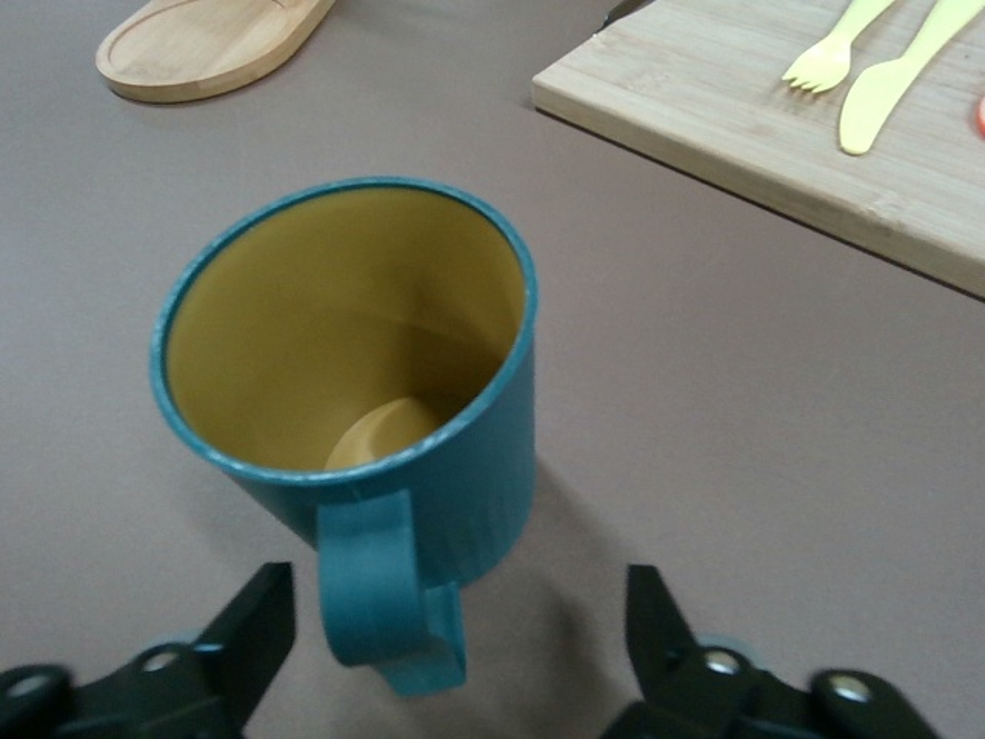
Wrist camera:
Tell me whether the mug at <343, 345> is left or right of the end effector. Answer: Left.
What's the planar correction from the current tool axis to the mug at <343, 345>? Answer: Left: 3.8 cm, then up: 7.0 cm.
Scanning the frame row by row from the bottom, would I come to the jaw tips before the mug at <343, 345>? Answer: Yes.
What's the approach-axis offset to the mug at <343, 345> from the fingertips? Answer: Around 2.9 cm.
